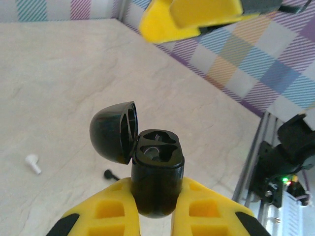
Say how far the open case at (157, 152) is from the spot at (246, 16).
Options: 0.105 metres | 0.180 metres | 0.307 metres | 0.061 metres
0.105 metres
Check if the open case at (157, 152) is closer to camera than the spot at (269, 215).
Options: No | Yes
Yes
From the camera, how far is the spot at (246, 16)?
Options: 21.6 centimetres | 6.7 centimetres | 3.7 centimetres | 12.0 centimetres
12.0 centimetres
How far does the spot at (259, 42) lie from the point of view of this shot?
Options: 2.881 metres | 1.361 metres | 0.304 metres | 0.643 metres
0.643 metres
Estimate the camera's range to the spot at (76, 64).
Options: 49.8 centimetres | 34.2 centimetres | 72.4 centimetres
49.8 centimetres
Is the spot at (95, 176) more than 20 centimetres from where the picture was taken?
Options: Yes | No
Yes
